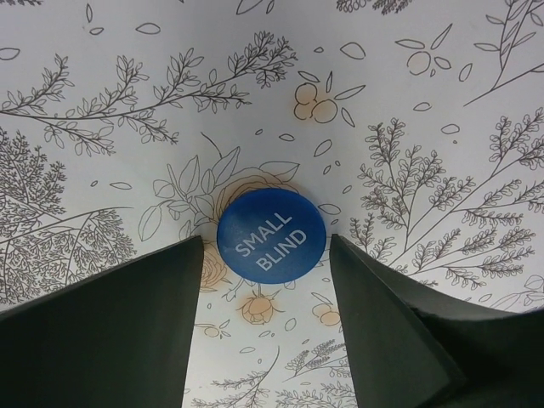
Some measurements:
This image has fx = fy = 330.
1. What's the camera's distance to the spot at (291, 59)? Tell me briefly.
Around 4.6 inches.
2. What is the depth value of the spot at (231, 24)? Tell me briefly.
Roughly 4.4 inches.
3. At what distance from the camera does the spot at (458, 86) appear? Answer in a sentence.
I'd say 4.8 inches.
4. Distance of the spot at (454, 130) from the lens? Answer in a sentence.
I'd say 5.1 inches.
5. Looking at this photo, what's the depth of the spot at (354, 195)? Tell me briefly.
5.6 inches, roughly.
